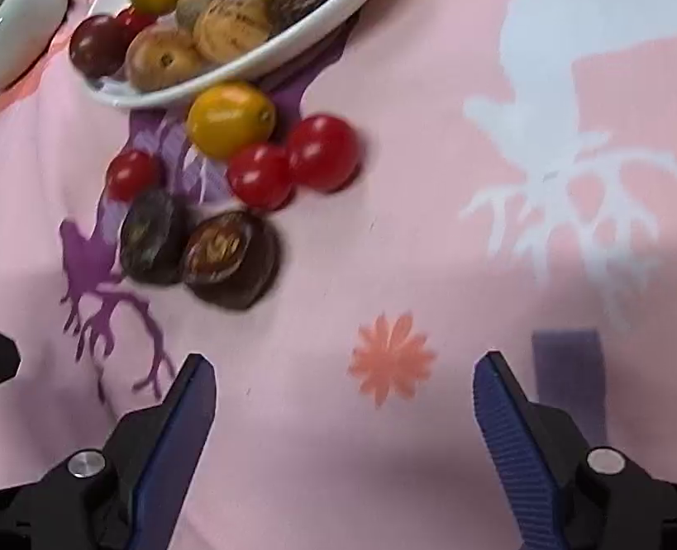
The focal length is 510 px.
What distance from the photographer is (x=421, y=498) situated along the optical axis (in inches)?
6.30

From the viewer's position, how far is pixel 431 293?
0.18 metres

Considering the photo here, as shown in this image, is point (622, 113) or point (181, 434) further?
point (622, 113)

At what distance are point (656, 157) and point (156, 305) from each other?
0.735 feet

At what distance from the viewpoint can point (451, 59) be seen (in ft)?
0.68

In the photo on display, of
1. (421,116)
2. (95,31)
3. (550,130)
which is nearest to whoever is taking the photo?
(550,130)

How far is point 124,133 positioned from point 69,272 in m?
0.09

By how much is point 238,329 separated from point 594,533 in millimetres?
168

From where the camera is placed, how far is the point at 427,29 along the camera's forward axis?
0.714ft

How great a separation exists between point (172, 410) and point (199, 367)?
0.056 feet

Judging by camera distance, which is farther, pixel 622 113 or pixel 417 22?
pixel 417 22

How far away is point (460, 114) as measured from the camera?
19.8cm

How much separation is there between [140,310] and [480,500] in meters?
0.17

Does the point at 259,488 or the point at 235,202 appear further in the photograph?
the point at 235,202

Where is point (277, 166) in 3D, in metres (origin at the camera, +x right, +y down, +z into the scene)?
(-0.025, -0.045, 0.206)

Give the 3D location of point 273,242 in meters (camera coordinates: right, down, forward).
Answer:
(-0.027, -0.013, 0.210)

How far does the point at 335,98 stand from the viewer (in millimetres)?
226

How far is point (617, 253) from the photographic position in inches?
6.14

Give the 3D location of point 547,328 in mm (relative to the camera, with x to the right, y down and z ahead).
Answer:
(70, 19, 160)

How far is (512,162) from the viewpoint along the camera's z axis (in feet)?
0.60

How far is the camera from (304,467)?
0.18 m

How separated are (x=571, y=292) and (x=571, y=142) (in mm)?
59

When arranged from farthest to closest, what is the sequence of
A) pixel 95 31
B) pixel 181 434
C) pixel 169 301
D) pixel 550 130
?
pixel 95 31
pixel 169 301
pixel 550 130
pixel 181 434
